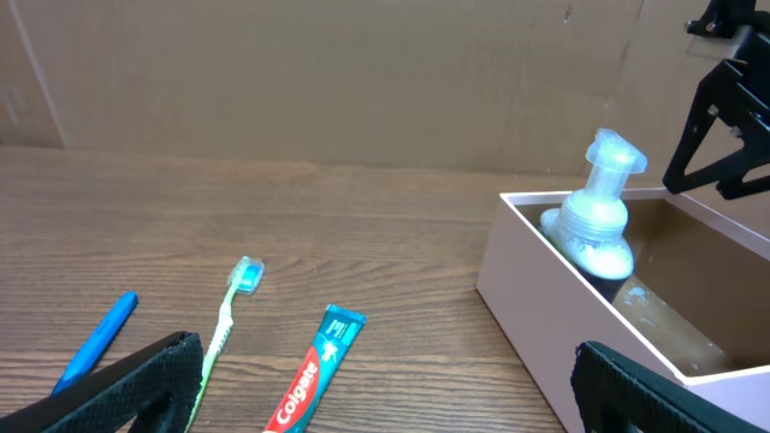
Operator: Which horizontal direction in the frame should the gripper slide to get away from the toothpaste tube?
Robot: right
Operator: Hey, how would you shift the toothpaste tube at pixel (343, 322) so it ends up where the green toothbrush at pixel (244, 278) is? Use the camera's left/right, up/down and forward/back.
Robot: 93 mm to the left / 30 mm up / 38 mm forward
